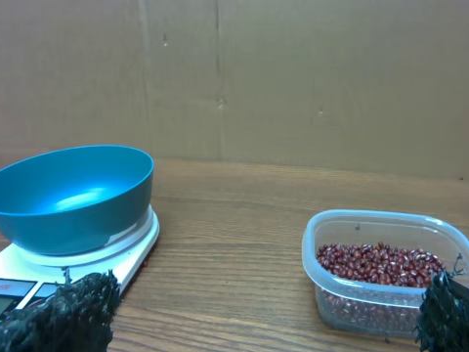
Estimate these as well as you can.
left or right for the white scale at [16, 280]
left
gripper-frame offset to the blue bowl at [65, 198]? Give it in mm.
left: 265 millimeters, down: 124 millimeters, forward: 278 millimeters
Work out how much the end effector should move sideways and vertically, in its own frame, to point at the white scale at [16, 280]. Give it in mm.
left: 255 millimeters, down: 153 millimeters
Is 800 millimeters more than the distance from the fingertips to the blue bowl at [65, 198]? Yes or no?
yes
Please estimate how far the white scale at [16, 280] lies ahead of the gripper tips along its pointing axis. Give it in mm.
166 millimeters
